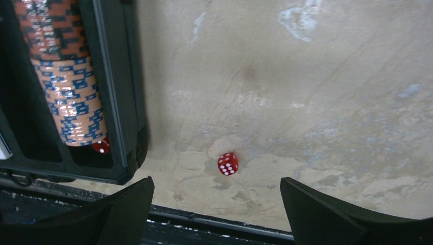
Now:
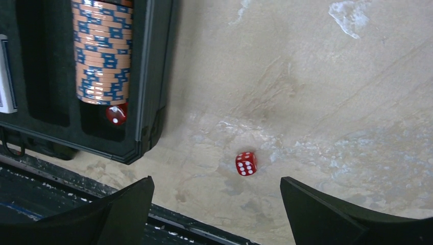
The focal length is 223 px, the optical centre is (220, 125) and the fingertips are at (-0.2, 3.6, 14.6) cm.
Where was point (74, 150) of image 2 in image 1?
[72, 178]
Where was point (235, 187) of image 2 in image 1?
[223, 183]
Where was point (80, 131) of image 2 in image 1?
[74, 164]
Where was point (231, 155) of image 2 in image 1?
[214, 157]
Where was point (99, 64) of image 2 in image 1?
[72, 113]
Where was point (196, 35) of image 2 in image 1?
[159, 58]
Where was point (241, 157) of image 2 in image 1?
[222, 160]
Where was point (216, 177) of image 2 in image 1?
[205, 177]
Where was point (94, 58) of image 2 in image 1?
[66, 109]
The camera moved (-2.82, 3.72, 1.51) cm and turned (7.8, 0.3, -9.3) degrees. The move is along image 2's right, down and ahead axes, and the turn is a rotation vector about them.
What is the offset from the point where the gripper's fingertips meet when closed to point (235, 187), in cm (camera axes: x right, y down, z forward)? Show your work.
Match in image 1: (223, 183)
Lens distortion: small
With the camera's turn undone = (223, 183) rotated by (-7.8, -0.3, 9.3) degrees = (210, 216)
Disparity in y = 216 - 187 = 29 px
Pixels from centre = 216 - 125 = 91 px
Depth = (focal length · move down - pixels from centre · move ahead) / disparity = (223 · 3.72 - 91 · 1.51) / 29 = (829.56 - 137.41) / 29 = 692.15 / 29 = 23.9 cm
Right of the camera = (x - centre x) · depth / focal length = (235 - 220) · 23.9 / 223 = 1.6 cm
Down from the camera = (y - centre y) · depth / focal length = (187 - 125) · 23.9 / 223 = 6.6 cm
From the fingertips = (right, down, depth) - fingertips = (1.6, 6.6, 23.9) - (-0.2, 3.6, 14.6) = (1.8, 3.0, 9.3) cm
Is that point where the fingertips would close? no
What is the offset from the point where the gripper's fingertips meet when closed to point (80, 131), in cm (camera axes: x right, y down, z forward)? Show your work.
Match in image 1: (74, 164)
Lens distortion: small
With the camera's turn undone = (74, 164) rotated by (-7.8, -0.3, 9.3) degrees = (61, 171)
Disparity in y = 171 - 131 = 40 px
Pixels from centre = 171 - 125 = 46 px
Depth = (focal length · move down - pixels from centre · move ahead) / disparity = (223 · 3.72 - 46 · 1.51) / 40 = (829.56 - 69.46) / 40 = 760.1 / 40 = 19.0 cm
Right of the camera ≈ -12.1 cm
Down from the camera ≈ 0.5 cm
From the fingertips = (right, down, depth) - fingertips = (-12.1, 0.5, 19.0) - (-0.2, 3.6, 14.6) = (-11.9, -3.1, 4.4) cm
Is that point where the fingertips would close? no
